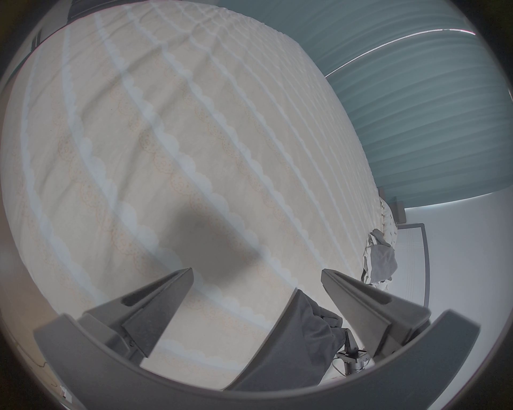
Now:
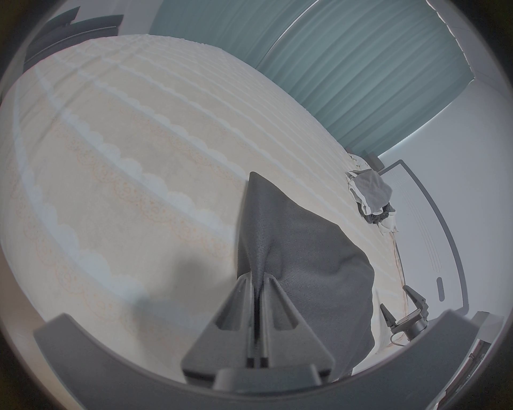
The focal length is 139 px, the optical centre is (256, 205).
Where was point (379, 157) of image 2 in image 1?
[405, 209]
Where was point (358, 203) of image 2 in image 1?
[364, 271]
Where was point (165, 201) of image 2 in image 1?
[252, 322]
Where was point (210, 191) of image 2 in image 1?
[276, 308]
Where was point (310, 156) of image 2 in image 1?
[347, 234]
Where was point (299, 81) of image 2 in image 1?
[364, 106]
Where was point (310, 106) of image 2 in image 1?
[365, 136]
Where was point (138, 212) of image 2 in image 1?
[238, 332]
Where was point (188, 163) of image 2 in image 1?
[268, 290]
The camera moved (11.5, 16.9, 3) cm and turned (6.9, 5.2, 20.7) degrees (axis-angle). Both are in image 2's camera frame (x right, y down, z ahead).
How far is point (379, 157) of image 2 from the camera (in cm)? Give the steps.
Match in image 1: (405, 209)
Lens distortion: too large to triangulate
Depth ~ 130.8 cm
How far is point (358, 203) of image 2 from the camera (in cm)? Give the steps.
Match in image 1: (364, 271)
Lens distortion: too large to triangulate
Depth ~ 45.2 cm
